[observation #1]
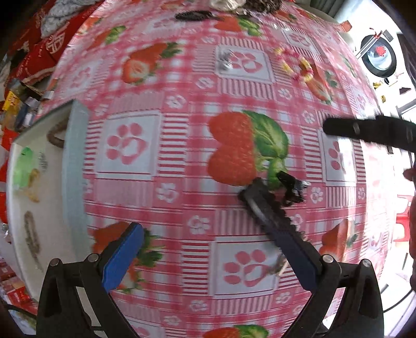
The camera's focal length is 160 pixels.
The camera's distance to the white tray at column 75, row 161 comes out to 13 cm.
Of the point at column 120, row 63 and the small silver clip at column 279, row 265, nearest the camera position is the small silver clip at column 279, row 265.
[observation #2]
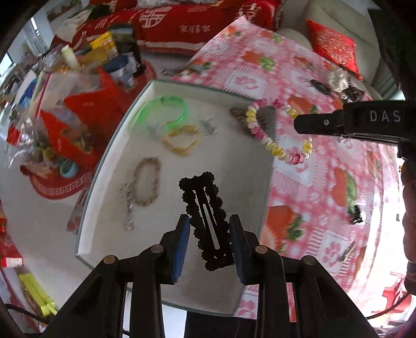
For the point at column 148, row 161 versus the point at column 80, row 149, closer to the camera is the point at column 148, row 161.
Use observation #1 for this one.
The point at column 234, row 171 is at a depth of 15 cm.
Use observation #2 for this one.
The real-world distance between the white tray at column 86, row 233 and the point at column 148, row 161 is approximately 14 cm.
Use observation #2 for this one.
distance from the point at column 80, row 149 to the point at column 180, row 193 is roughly 36 cm
